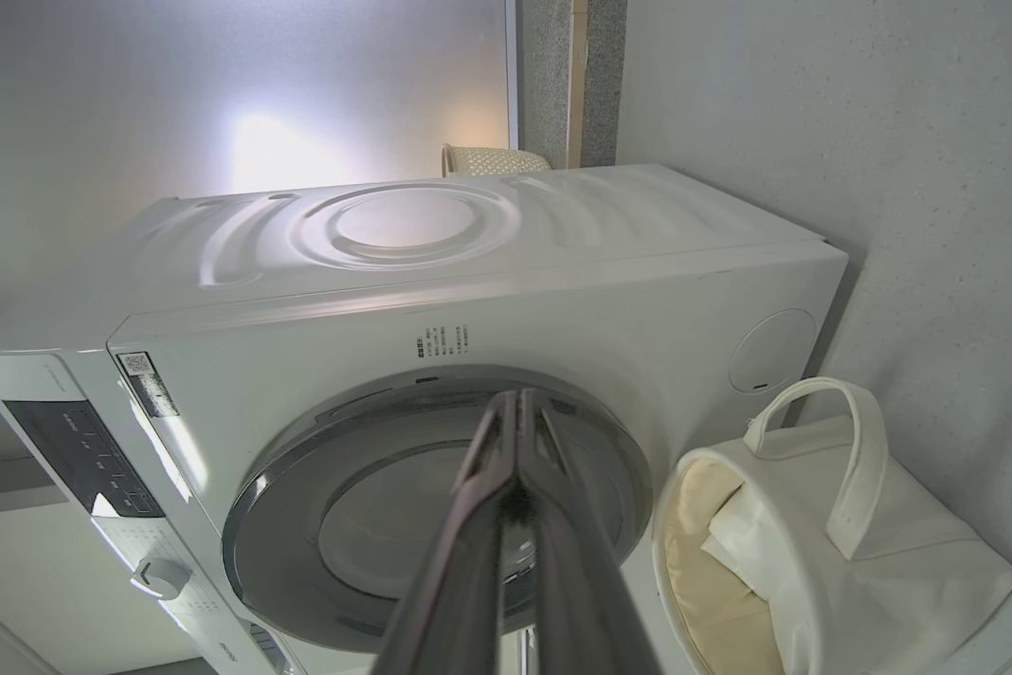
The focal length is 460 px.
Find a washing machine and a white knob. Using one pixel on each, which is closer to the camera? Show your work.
Washing machine: at (243, 377), depth: about 40.5 cm
White knob: at (158, 576), depth: about 53.6 cm
Compare the depths: 40.5 < 53.6
Closer: washing machine
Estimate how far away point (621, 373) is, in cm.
49.1
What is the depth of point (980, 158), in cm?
36.9
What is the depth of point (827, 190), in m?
0.53
